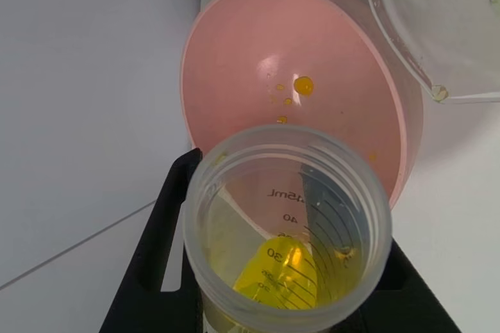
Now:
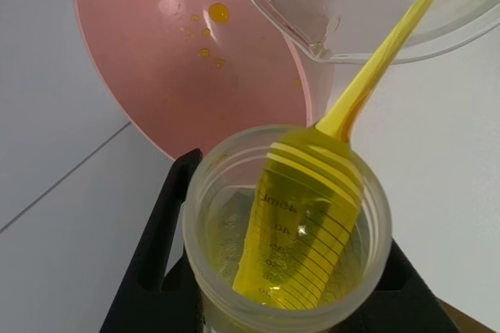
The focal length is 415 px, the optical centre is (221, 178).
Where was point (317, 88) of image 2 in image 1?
[411, 147]
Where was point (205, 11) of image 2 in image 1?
[291, 82]
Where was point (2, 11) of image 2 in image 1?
[111, 57]
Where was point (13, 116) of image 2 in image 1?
[90, 151]
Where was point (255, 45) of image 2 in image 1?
[334, 117]
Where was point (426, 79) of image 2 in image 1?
out of view
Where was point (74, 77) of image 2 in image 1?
[149, 129]
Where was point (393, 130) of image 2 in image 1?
[462, 216]
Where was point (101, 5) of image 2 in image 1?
[204, 60]
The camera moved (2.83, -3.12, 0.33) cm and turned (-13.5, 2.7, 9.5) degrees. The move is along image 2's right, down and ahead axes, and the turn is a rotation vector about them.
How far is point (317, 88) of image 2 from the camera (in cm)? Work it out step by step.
In image 1: (411, 147)
Lens distortion: small
Corrected for the turn = (411, 147) rotated by (13.5, -2.7, -9.5) degrees = (381, 16)
Shift in y = 16 - 88 = -72 px
Pixels from centre = 16 - 178 = -162 px
Depth = (focal length · move down - pixels from centre · move ahead) / shift = (415 · (-3.12) - (-162) · 0.33) / (-72) = (-1294.8 - (-53.46)) / (-72) = -1241.34 / (-72) = 17.2 cm
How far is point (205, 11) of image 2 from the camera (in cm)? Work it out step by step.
In image 1: (291, 82)
Lens distortion: small
Corrected for the turn = (291, 82) rotated by (13.5, -2.7, -9.5) degrees = (250, -38)
Shift in y = -38 - 11 = -49 px
Pixels from centre = -38 - 178 = -216 px
Depth = (focal length · move down - pixels from centre · move ahead) / shift = (415 · (-3.12) - (-216) · 0.33) / (-49) = (-1294.8 - (-71.28)) / (-49) = -1223.52 / (-49) = 25.0 cm
